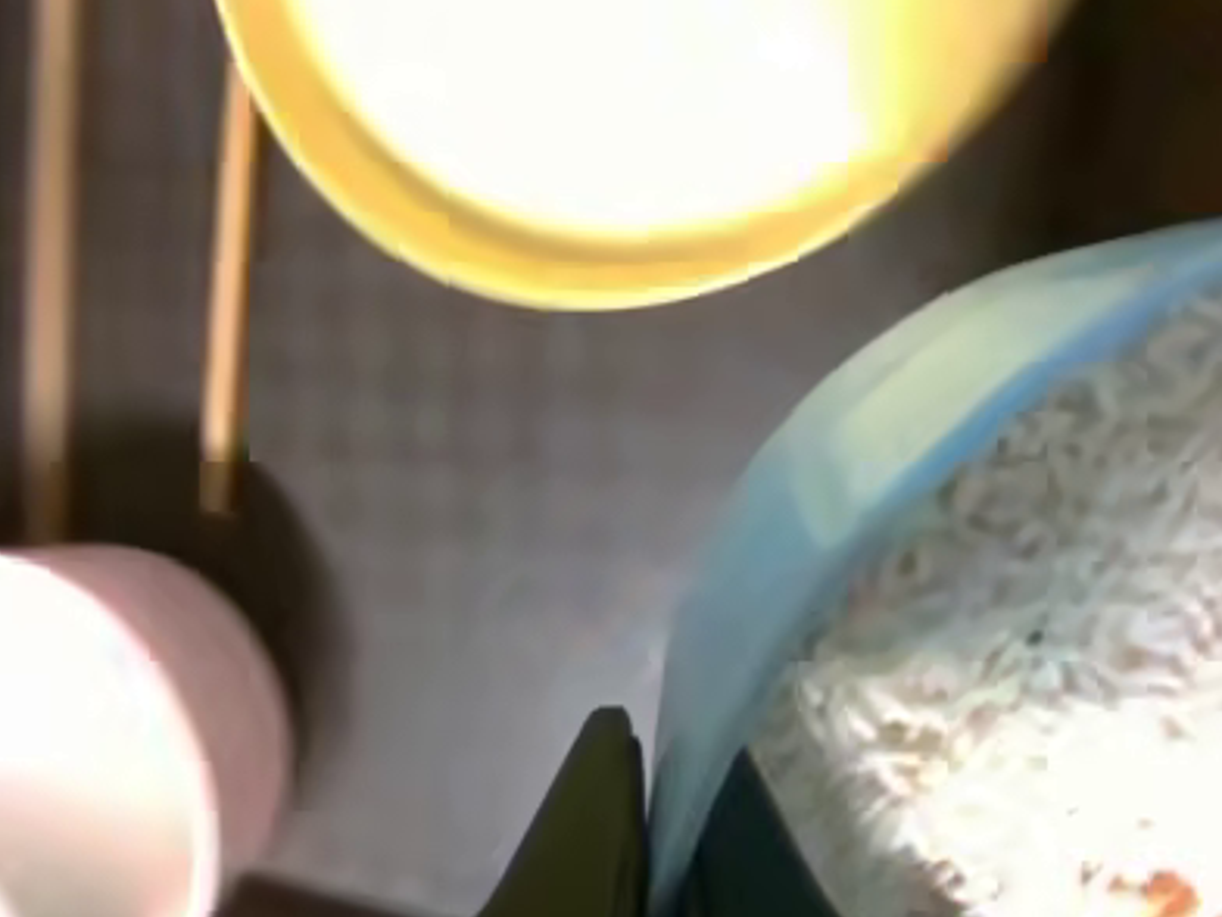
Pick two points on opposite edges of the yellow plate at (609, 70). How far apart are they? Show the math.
Physical size ≈ 16.0 cm
Edges: (250, 85), (1008, 85)
Size in pixels = 1008 - 250 = 758 px
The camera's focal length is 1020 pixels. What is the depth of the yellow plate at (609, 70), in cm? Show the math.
Distance from the camera = focal length × physical size / size in pixels = 1020 × 16.0 / 758 = 21.5 cm
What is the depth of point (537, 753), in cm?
25.0
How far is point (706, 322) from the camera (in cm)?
22.0
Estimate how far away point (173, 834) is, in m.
0.227
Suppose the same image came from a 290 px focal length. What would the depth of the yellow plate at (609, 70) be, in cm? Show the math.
Distance from the camera = focal length × physical size / size in pixels = 290 × 16.0 / 758 = 6.1 cm
